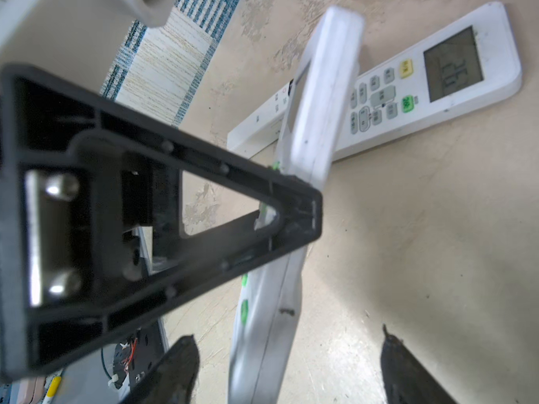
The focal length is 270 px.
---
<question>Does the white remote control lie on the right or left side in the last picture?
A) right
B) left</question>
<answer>A)</answer>
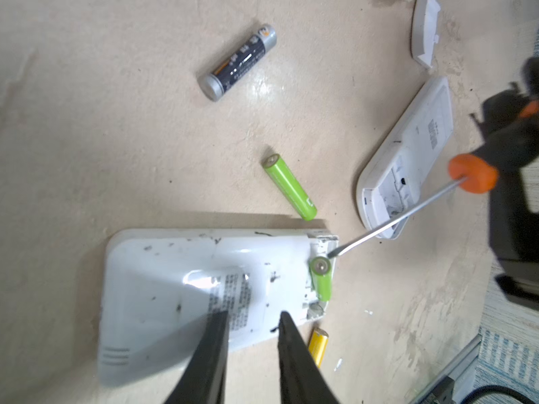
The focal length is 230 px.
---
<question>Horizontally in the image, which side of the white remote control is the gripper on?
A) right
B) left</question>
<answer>A)</answer>
